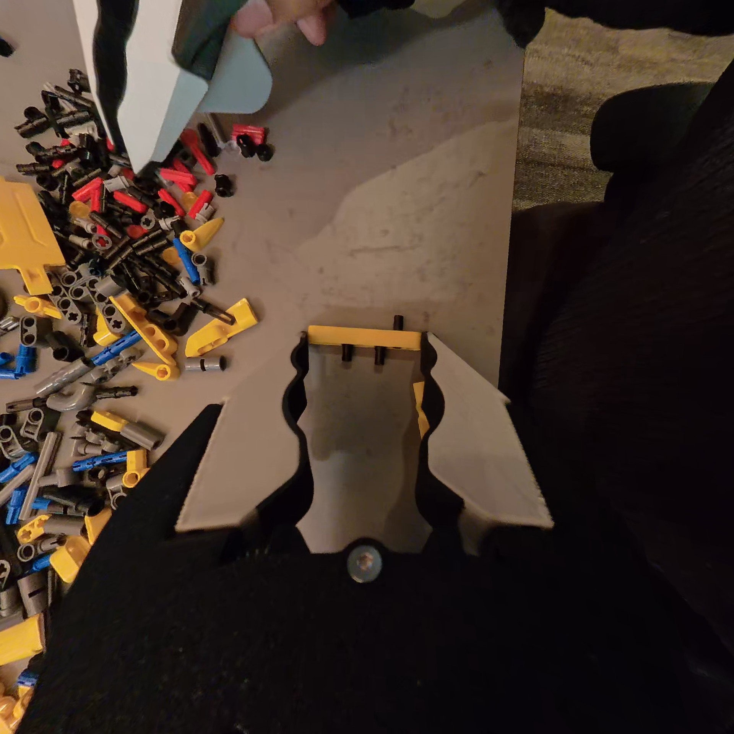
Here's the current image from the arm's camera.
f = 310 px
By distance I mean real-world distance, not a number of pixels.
Question: Estimate the distance that separates the spot at pixel 88,487 and the spot at pixel 655,180.
Answer: I get 30.1 centimeters.

Question: Estimate the distance that separates the spot at pixel 235,588 and the spot at pixel 360,121.
Answer: I get 20.8 centimeters.

Question: Estimate the distance that separates the spot at pixel 525,171 and the spot at pixel 289,184.
Answer: I get 109.8 centimeters.

Question: the depth at the spot at pixel 525,171?
Answer: The depth is 96.7 centimeters.

Question: depth from camera for the spot at pixel 360,121
Answer: The depth is 16.8 centimeters.

Question: Depth comparison between the spot at pixel 289,184 and the spot at pixel 235,588: which is farther?
Answer: The spot at pixel 289,184 is the more distant one.

Question: Which is closer to the camera if you compare the spot at pixel 467,412 and the spot at pixel 655,180?
Answer: Going with the spot at pixel 467,412.

